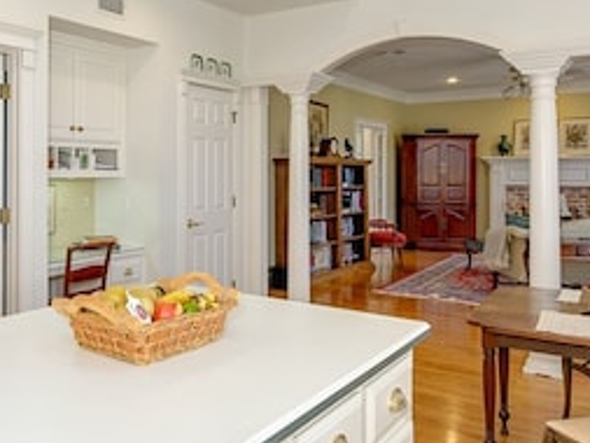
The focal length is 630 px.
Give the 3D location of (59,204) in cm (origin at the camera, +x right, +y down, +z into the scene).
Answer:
(-178, -13, 451)

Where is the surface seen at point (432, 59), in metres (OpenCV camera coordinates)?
(1.67, -2.12, 8.57)

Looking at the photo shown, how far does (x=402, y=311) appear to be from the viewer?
21.8ft

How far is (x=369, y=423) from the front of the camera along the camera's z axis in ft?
5.58

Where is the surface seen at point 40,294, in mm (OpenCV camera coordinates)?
(-1562, 449, 3684)

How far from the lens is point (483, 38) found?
476 cm

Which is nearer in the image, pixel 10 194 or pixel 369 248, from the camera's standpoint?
pixel 10 194

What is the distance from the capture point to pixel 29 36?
343 centimetres

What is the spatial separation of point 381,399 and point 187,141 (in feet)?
11.3

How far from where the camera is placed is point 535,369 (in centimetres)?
480

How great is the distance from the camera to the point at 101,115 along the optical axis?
4471 millimetres

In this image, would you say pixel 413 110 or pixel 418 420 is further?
pixel 413 110

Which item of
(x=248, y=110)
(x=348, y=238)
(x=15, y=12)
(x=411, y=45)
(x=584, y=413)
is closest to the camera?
(x=15, y=12)

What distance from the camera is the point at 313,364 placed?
5.28 feet

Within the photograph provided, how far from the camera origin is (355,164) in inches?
373

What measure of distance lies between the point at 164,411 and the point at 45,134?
2.80 meters

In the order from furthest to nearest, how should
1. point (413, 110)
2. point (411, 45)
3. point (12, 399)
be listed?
1. point (413, 110)
2. point (411, 45)
3. point (12, 399)

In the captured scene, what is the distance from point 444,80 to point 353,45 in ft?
18.9

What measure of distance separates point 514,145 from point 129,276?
27.5 feet

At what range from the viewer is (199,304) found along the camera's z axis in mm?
1747

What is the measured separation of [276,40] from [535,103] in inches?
80.7

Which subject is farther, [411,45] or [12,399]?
[411,45]

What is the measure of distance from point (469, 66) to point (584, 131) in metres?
2.47
